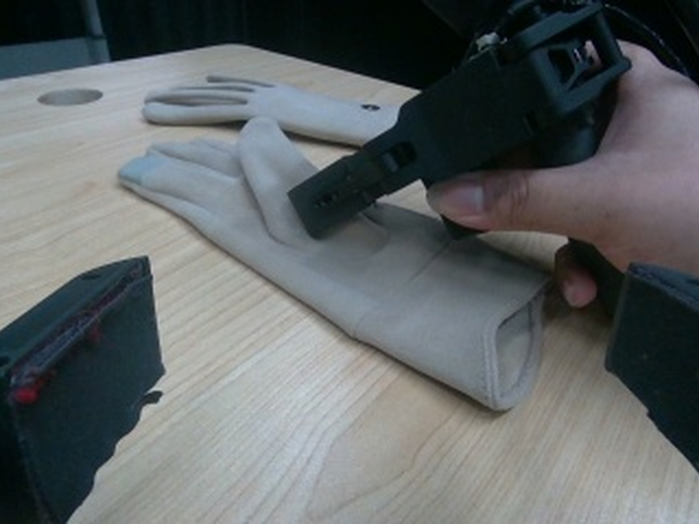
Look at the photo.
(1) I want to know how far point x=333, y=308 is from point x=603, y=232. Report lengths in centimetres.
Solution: The vector from point x=333, y=308 to point x=603, y=232 has a length of 9.9 centimetres.
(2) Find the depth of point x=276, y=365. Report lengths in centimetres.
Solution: Along the camera's viewing axis, point x=276, y=365 is 17.0 centimetres out.
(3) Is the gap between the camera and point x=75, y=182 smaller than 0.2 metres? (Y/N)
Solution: N
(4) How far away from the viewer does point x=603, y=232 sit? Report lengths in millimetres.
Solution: Point x=603, y=232 appears at a camera distance of 150 millimetres.
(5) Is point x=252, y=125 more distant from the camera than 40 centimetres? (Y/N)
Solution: N
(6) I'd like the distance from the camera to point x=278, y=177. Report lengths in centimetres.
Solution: Looking through the camera, point x=278, y=177 is about 23.5 centimetres away.
